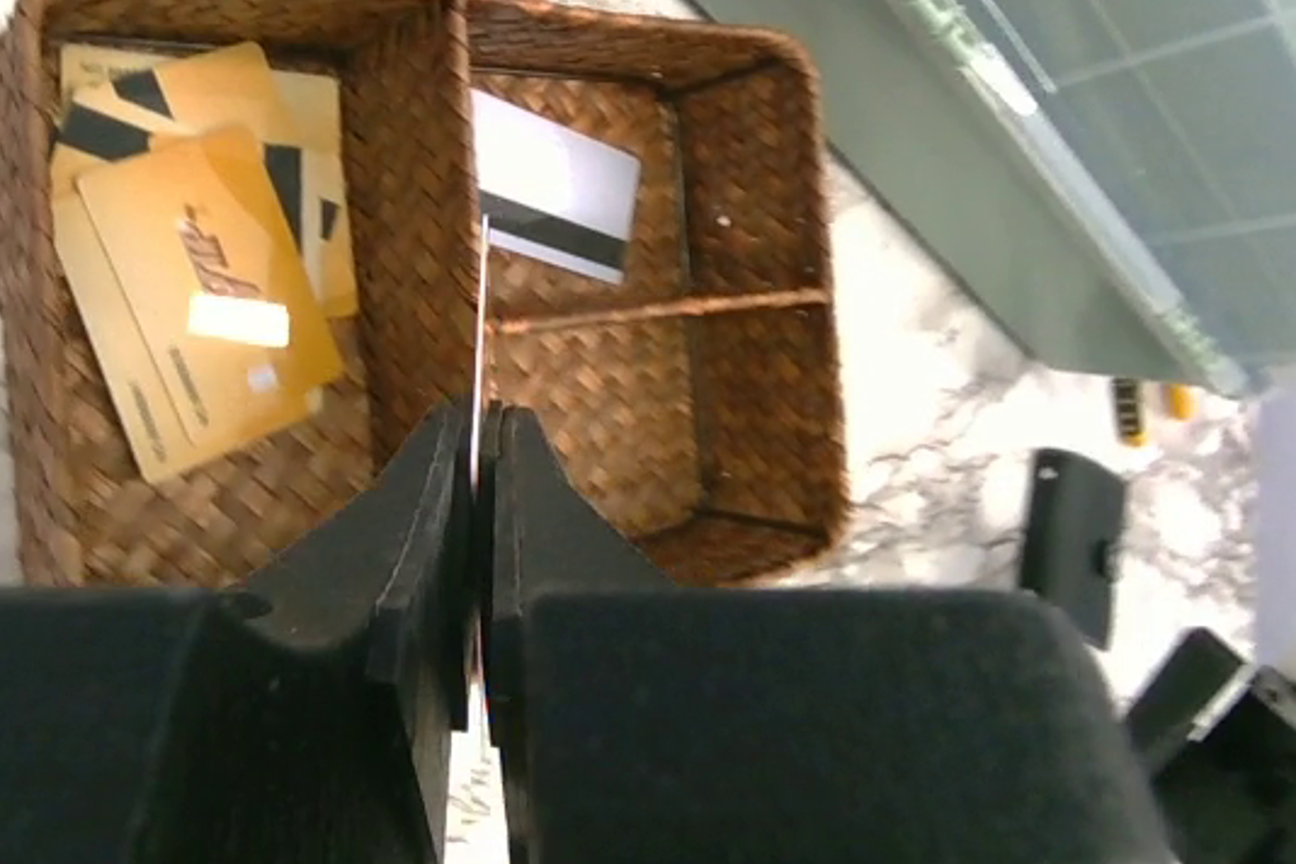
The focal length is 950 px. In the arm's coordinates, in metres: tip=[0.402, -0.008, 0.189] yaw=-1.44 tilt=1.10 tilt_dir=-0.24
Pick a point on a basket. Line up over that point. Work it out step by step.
Basket: pixel (411, 151)
Spot straight below the gripper: (186, 422)
Error right in the image ≈ 0.052 m
Error up in the image ≈ 0.080 m
Image right, in the arm's axes = (cos(yaw), sin(yaw)) = (cos(-1.44), sin(-1.44)) = (0.130, -0.991)
Image up, in the arm's axes = (-sin(yaw), cos(yaw)) = (0.991, 0.130)
Move = error right × image right + error up × image up = 0.052 × (0.130, -0.991) + 0.080 × (0.991, 0.130) = (0.086, -0.041) m
Target = tip + move = (0.402, -0.008) + (0.086, -0.041) = (0.488, -0.049) m
Length of the move = √(0.086² + (-0.041)²) = 0.095 m
Already lined up (within 0.02 m)? 0.095 ≥ 0.02, so no
